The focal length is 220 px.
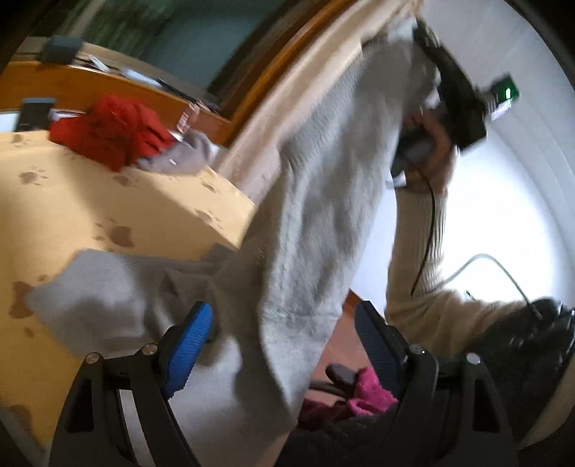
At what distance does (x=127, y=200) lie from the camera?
290mm

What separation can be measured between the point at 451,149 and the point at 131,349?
0.35 meters

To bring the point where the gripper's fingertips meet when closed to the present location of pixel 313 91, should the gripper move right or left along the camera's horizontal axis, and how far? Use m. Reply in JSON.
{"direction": "right", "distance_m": 0.128}

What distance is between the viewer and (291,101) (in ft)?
2.68

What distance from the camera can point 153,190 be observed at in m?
0.36

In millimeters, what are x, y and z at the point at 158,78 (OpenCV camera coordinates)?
(-384, -502, 452)

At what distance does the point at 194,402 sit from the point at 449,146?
33.0cm

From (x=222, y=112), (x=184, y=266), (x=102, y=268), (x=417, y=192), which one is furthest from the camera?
(x=222, y=112)

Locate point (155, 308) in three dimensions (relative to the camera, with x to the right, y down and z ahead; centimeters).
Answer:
(-12.9, 6.6, 18.8)

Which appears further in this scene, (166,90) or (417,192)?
(166,90)

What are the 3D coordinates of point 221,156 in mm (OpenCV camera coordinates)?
(-281, -389, 911)

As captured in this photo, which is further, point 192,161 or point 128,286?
point 192,161

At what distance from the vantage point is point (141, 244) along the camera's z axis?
25.3cm

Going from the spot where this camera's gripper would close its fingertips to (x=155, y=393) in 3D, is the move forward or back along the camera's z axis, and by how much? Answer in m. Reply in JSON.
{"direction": "back", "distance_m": 0.086}

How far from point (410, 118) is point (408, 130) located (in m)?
0.01

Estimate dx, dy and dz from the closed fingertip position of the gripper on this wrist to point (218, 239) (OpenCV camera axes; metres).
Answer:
(-0.117, -0.041, 0.257)

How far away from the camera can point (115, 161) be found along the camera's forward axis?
30.7 cm

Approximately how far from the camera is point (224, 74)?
0.70 metres

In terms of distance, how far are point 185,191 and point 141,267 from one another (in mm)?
276

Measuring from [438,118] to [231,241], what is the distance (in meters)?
0.38

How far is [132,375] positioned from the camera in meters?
0.05

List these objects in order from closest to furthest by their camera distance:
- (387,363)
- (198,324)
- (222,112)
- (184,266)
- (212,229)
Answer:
(387,363) → (198,324) → (184,266) → (212,229) → (222,112)

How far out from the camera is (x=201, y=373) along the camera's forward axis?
15.8cm

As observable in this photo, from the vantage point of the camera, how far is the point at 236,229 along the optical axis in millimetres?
461

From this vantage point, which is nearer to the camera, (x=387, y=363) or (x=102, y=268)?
(x=387, y=363)

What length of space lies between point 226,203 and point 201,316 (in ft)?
1.50

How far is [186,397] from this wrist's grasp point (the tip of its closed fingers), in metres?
0.12
